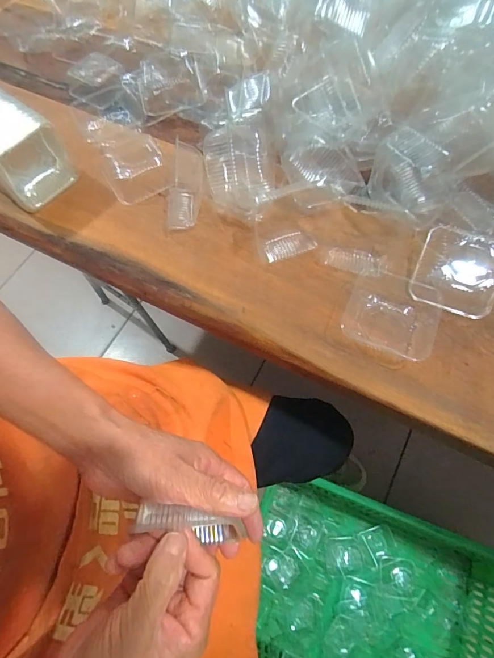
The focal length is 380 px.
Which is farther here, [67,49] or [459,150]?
[67,49]

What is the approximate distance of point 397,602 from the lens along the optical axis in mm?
786

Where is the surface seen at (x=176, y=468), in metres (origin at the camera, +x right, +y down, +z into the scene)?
(-0.046, 0.090, 0.242)

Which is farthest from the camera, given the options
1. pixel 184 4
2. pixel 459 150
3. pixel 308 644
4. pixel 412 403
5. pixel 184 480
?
pixel 308 644

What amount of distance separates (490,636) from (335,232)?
2.706 ft

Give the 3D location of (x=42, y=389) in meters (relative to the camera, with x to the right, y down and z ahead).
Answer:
(-0.139, 0.041, 0.255)

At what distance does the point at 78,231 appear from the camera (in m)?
0.40

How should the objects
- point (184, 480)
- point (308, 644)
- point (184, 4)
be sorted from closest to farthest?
point (184, 480), point (184, 4), point (308, 644)

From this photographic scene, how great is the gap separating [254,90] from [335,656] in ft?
3.21

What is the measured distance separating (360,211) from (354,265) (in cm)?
7.1

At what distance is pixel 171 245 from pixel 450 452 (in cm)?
88.0

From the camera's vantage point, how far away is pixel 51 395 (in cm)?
25.4

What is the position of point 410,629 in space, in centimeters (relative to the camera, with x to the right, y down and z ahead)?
(33.2, 61.2, 76.3)

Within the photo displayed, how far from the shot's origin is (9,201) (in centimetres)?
41.5

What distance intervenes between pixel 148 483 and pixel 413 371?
23.3cm

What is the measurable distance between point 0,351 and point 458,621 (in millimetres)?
980

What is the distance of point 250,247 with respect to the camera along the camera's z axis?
0.38 m

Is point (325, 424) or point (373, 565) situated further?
point (373, 565)

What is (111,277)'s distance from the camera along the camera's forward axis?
15.31 inches

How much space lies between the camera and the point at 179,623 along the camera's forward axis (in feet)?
0.73

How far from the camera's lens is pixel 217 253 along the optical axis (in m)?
0.38

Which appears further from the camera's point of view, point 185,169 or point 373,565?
point 373,565

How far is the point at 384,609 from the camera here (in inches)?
30.69
